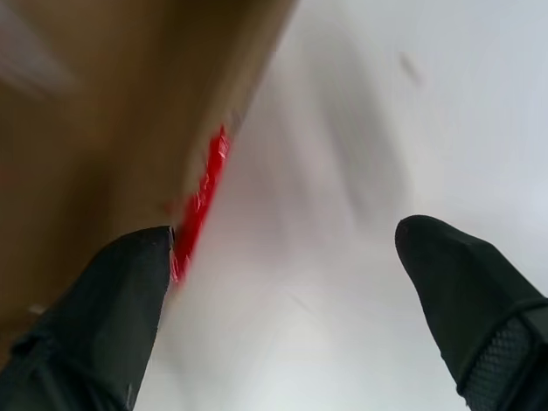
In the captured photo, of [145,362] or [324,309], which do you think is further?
[324,309]

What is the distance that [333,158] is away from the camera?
0.450 feet

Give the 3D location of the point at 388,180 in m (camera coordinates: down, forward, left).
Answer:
(-0.010, 0.136, -0.045)

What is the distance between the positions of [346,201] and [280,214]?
2.7 cm

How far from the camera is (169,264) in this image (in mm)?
96

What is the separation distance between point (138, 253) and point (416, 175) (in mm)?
106

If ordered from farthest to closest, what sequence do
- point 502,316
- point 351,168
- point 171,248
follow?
point 351,168
point 171,248
point 502,316

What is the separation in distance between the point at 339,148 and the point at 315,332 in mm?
74

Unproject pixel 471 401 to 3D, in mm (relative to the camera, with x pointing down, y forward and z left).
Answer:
(40, 69, -40)

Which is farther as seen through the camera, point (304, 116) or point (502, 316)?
point (304, 116)

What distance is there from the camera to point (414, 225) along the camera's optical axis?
94 mm

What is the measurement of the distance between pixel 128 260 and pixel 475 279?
2.78 inches

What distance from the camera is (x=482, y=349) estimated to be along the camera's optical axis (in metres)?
0.066

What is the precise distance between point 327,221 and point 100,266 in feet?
0.296

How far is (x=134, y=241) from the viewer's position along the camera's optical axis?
0.259 feet

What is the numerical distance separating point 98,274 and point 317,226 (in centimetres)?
9.0

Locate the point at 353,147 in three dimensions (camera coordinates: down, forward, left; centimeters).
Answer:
(-2.3, 13.7, -3.1)

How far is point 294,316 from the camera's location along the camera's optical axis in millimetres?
138

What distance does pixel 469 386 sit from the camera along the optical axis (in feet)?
0.228

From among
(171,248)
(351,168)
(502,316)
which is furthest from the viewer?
(351,168)

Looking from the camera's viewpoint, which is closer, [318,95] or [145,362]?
[145,362]

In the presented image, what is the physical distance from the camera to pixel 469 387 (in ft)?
0.228

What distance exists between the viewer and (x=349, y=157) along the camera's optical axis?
137 mm
